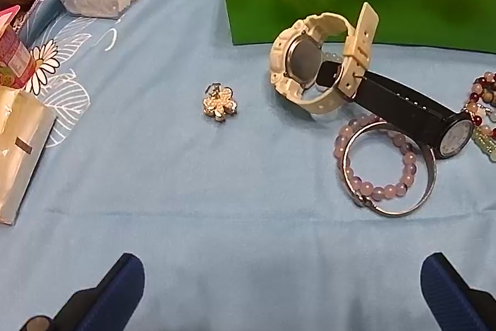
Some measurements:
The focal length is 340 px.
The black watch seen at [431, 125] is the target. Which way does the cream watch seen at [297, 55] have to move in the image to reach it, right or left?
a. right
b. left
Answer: a
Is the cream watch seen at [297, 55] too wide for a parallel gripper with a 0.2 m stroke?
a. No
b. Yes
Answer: a
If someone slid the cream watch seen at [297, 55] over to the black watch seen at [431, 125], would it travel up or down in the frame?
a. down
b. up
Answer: a
